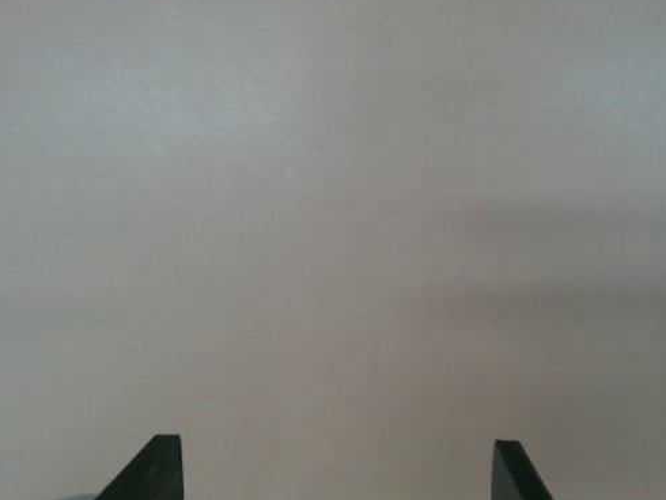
1. If you stretched a string from point (x=245, y=56) straight to point (x=163, y=400), how long would it be?
409 millimetres
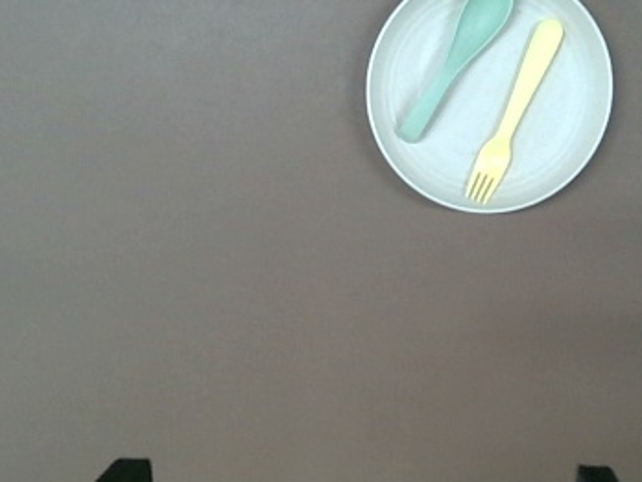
2. If you stretched a string from point (x=537, y=301) straight to point (x=205, y=95), how long would it be?
341 millimetres
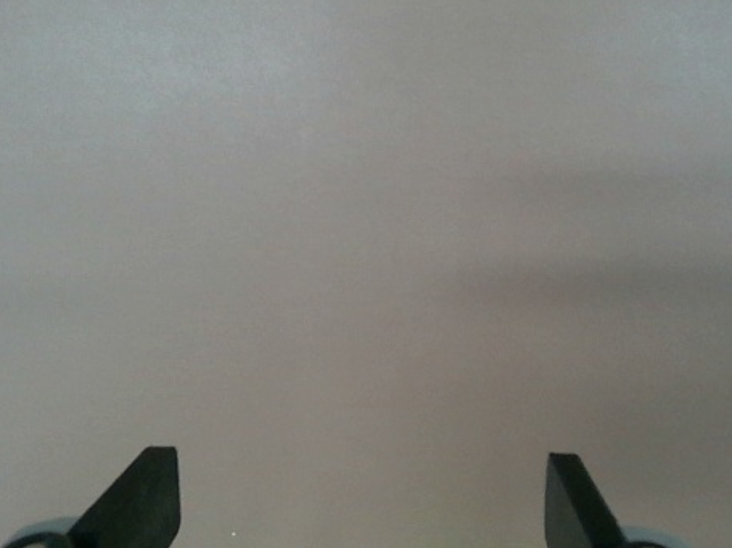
3. If you stretched a string from point (x=697, y=394) straight to point (x=364, y=261), how long would it be?
360 millimetres
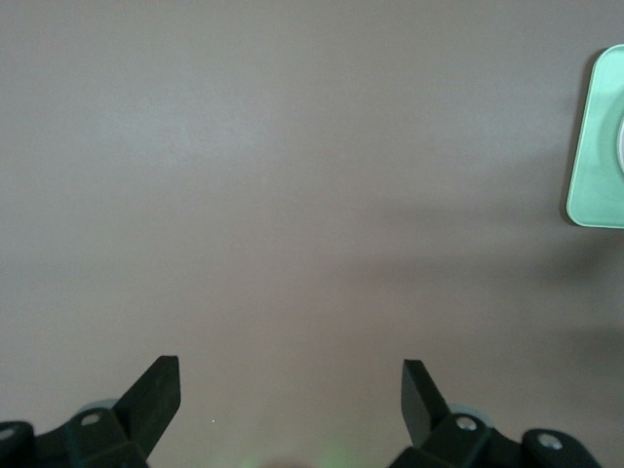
4. If you stretched a string from point (x=77, y=222) straight to point (x=58, y=266), how long would it be?
83 millimetres
